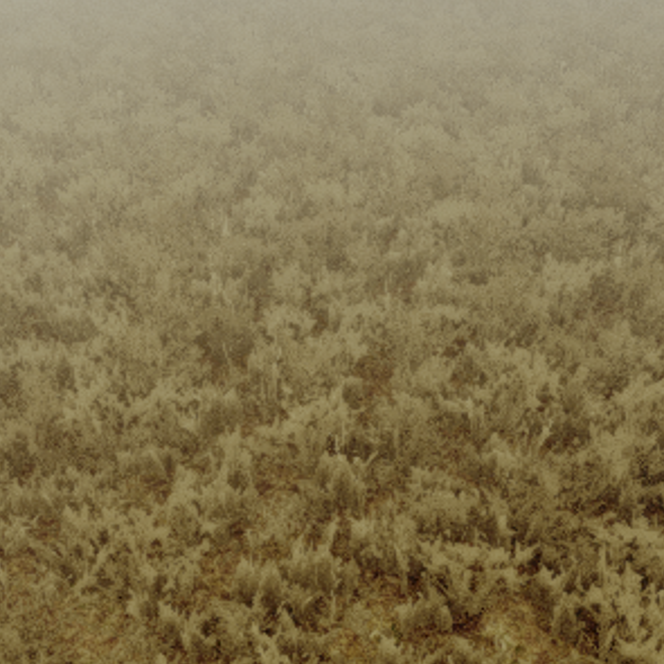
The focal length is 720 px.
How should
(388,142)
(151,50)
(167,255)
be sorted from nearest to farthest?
(167,255) < (388,142) < (151,50)

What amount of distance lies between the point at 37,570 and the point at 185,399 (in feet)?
4.58

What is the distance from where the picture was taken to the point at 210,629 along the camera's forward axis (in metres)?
3.78

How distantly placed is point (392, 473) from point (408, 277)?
262 centimetres

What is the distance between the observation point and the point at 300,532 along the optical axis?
4375mm

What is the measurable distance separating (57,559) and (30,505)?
601 millimetres

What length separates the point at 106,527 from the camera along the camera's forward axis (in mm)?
3749

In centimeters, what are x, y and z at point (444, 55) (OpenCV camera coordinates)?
(182, -443, 1190)

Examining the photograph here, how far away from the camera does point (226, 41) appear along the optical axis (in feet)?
43.4

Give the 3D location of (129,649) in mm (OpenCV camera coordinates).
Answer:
(-1051, 1652, 3647)

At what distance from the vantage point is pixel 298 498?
4.36 metres

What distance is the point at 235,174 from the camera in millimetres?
7874

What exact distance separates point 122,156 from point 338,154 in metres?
2.51

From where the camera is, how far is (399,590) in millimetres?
4033

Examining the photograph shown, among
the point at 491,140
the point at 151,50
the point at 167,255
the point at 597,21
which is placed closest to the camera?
the point at 167,255

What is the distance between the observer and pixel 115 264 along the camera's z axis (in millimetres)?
6194

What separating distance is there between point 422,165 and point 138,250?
11.4ft

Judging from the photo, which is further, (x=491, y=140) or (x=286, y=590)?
(x=491, y=140)

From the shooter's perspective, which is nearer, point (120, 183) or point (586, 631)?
point (586, 631)

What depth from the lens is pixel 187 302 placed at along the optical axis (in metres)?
5.76

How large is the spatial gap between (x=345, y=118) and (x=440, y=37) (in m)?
4.68

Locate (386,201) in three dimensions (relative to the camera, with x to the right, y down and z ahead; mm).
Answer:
(573, -1365, 7742)

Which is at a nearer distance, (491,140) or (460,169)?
(460,169)
